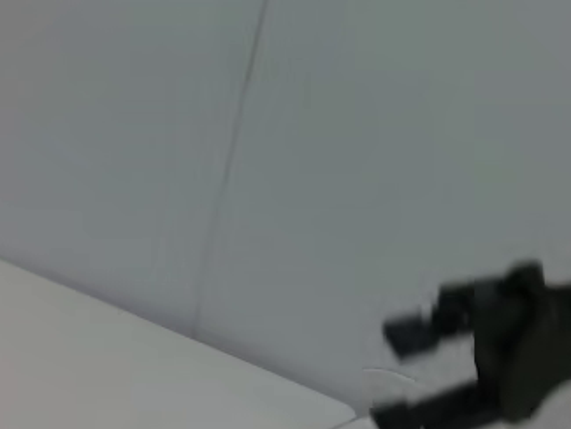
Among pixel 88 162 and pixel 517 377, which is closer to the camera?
pixel 517 377

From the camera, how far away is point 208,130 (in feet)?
3.340

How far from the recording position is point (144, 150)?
41.38 inches

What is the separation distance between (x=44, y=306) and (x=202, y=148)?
212mm

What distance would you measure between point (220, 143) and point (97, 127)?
0.145 metres

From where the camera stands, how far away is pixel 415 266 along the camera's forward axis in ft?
3.037

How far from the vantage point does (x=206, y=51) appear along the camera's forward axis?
1015 millimetres

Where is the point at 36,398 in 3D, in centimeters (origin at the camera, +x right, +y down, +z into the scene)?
(-18.2, 13.4, 78.2)

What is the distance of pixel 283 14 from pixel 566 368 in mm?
519

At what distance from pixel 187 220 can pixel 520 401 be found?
0.532 m

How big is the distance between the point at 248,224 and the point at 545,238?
0.274 metres

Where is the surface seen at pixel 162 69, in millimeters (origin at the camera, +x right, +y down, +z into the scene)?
(-120, -142, 1037)

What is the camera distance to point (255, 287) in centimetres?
99.9

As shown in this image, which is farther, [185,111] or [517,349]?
[185,111]

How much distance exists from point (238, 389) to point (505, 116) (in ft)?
1.043

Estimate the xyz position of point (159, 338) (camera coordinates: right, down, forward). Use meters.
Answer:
(-0.118, 0.116, 1.000)

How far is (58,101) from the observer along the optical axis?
3.595ft

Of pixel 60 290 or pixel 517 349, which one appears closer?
pixel 517 349

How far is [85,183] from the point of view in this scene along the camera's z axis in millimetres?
1086

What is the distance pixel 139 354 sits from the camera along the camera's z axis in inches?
36.91

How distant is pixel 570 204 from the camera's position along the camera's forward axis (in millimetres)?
865
